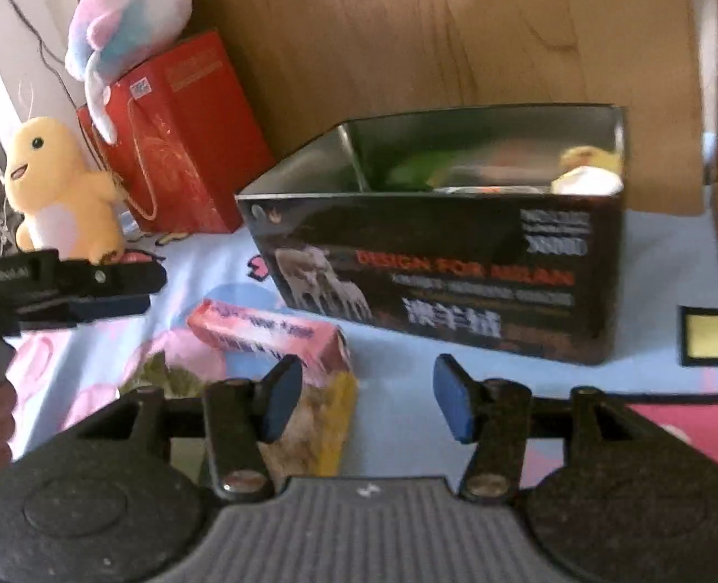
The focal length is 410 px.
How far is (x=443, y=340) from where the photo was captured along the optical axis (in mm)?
201

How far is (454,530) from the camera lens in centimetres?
4.8

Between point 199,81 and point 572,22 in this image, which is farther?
point 199,81

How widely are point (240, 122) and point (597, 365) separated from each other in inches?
14.98

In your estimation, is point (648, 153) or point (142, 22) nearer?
point (648, 153)

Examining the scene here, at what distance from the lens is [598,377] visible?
6.02 inches

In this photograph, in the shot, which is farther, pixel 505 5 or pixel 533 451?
pixel 505 5

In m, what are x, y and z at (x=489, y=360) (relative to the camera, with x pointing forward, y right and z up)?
(0.182, 0.060, -0.033)

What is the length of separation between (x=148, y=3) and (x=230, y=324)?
0.30 metres

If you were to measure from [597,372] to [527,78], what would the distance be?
0.711ft

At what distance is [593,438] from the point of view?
67mm

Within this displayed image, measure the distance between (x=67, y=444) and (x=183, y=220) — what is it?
406mm

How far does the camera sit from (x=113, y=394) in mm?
251

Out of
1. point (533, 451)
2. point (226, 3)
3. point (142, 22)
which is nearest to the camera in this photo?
point (533, 451)

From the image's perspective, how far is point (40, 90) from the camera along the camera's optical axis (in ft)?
1.69

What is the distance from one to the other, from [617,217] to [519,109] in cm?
13.2

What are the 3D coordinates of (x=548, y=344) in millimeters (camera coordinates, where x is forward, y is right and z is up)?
(164, 81, -24)

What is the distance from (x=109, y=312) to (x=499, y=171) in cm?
25.8

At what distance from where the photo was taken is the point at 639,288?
0.18 m

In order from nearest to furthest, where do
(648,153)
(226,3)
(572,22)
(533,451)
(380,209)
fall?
(533,451), (380,209), (572,22), (648,153), (226,3)

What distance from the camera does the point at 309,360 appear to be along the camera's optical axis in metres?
0.19

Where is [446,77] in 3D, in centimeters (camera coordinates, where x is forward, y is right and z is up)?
(28.6, 6.8, 16.7)

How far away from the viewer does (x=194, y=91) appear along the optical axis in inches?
13.12
